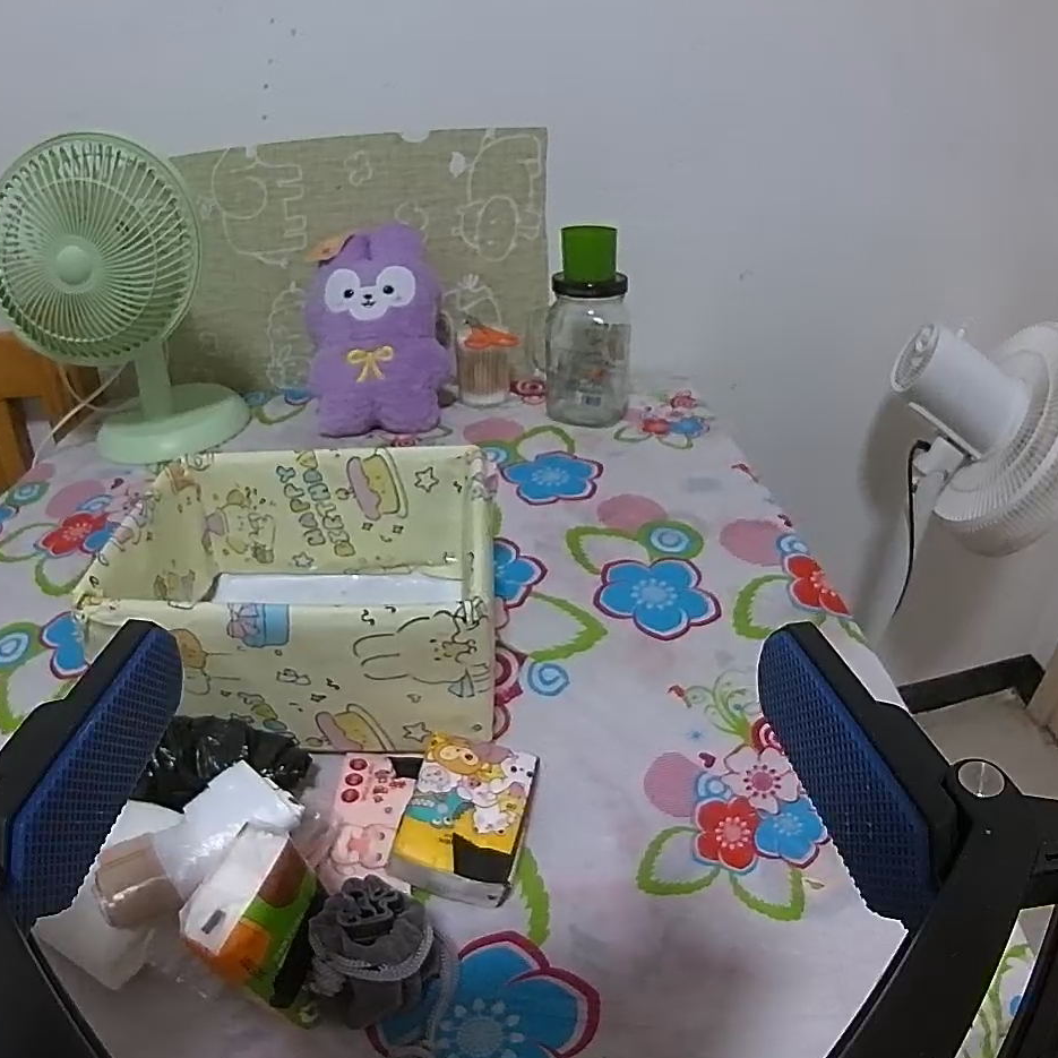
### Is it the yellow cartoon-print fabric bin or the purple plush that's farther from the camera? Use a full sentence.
Of the two, the yellow cartoon-print fabric bin and the purple plush, the farther is the purple plush.

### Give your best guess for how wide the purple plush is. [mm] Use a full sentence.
Measured across, the purple plush comes to 124mm.

